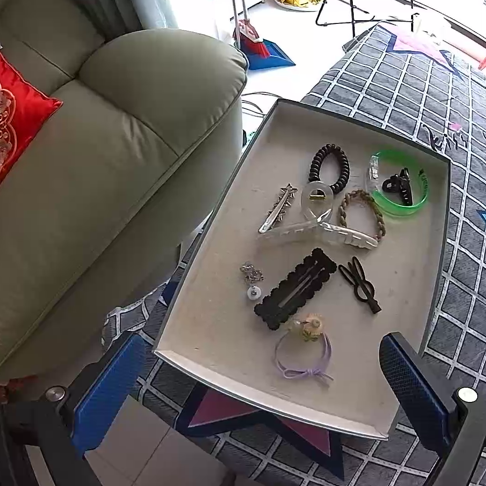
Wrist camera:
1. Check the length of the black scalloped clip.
Somewhere around 0.082 meters.
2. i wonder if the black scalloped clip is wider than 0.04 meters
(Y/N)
N.
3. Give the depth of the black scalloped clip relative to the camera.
Approximately 0.249 meters.
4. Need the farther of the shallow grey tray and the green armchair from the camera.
The green armchair is deeper.
